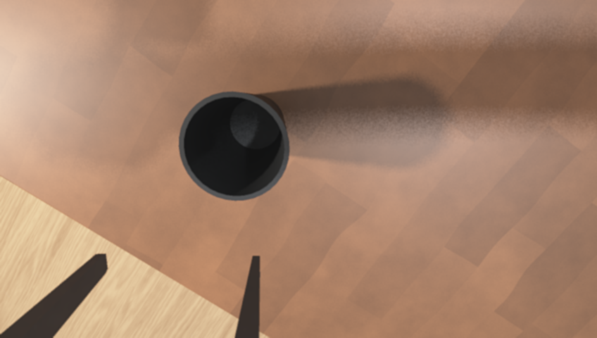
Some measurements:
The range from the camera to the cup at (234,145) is 321mm.
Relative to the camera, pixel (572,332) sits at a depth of 367mm.
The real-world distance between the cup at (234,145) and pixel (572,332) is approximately 337mm.
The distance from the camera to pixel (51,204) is 356mm.
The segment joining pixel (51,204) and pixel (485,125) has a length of 364mm.
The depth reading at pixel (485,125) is 323mm.
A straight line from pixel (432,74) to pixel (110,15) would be 247mm long.
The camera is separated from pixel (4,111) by 336mm.
